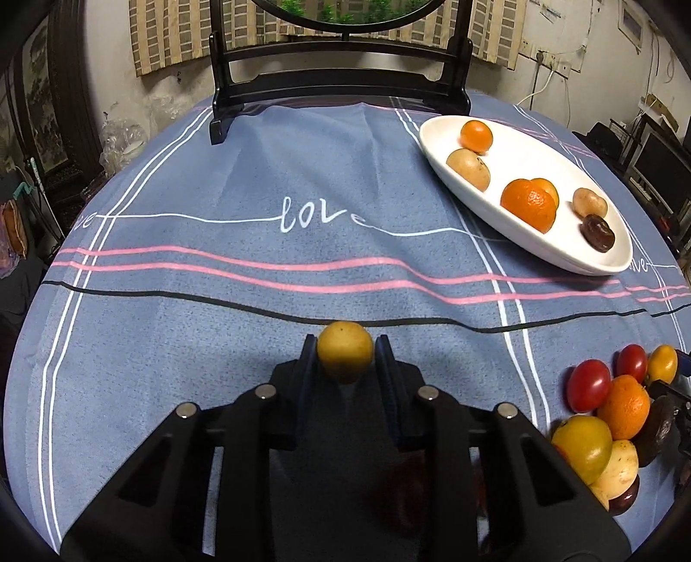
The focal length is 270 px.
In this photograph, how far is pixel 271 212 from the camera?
0.178 metres

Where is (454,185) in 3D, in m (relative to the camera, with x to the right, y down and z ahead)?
(0.078, -0.063, 0.171)

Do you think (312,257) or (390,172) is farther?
(390,172)

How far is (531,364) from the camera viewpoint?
4.69 inches

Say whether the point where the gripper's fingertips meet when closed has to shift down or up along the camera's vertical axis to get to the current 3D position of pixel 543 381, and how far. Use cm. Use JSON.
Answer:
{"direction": "down", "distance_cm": 2.7}

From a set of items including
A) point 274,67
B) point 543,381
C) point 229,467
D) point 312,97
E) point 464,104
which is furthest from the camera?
point 274,67

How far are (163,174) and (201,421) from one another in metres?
0.253

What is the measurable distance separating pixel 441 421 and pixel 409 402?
1.4 cm

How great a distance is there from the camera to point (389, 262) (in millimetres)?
147

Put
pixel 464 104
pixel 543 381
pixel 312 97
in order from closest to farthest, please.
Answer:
pixel 543 381, pixel 464 104, pixel 312 97

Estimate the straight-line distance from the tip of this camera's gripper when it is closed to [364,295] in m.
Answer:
0.027

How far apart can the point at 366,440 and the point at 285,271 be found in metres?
0.099

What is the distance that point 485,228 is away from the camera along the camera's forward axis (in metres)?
0.182

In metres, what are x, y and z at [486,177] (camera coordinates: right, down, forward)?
(0.108, -0.074, 0.174)

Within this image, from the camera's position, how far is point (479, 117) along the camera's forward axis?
34.1 centimetres

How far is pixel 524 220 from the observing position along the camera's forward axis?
149mm

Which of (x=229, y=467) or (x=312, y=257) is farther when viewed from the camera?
(x=312, y=257)

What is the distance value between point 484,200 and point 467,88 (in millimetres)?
1029

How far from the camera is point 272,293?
139 millimetres

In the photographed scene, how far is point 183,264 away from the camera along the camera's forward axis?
0.469 ft

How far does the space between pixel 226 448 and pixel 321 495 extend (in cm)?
5.9

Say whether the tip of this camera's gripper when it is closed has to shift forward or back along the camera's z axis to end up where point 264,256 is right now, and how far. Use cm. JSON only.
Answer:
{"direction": "forward", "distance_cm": 2.5}

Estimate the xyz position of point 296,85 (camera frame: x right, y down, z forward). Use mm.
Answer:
(-68, -263, 299)

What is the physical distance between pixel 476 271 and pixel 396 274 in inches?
2.19

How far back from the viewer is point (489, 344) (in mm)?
125

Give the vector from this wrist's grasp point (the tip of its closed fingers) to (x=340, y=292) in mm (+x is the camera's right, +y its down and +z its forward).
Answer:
(-2, -25, 11)
